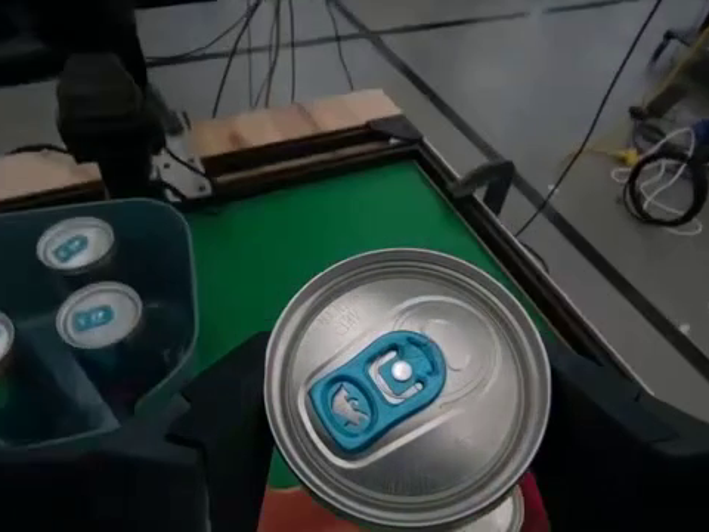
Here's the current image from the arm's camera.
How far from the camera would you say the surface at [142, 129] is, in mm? The camera is 475 mm from the surface at [142, 129].
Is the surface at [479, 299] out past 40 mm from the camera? Yes.
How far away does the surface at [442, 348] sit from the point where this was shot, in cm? 8.6 cm.
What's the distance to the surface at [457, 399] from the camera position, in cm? Roughly 8.2 cm from the viewpoint.
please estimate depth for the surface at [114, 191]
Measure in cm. I'd say 53.8 cm.
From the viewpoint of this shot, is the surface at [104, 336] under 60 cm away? Yes.
